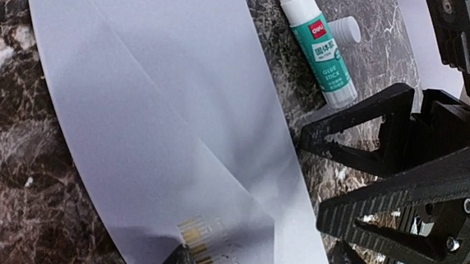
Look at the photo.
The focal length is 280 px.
The gripper should back off from the glue stick near (313, 34); which way should it move sideways?

Left.

In image coordinates, is the plain pale grey-lavender paper envelope near (185, 25) located right or left of the glue stick near (313, 34)?

Left.

